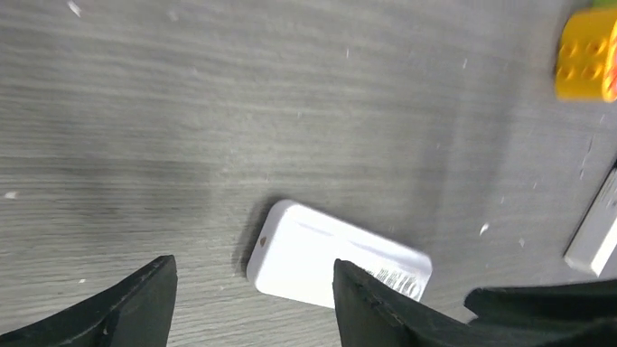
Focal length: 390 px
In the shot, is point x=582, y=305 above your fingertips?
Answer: No.
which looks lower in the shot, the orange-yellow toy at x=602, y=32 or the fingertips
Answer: The fingertips are lower in the shot.
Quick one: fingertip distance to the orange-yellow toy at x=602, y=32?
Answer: Around 0.30 m to the orange-yellow toy at x=602, y=32.
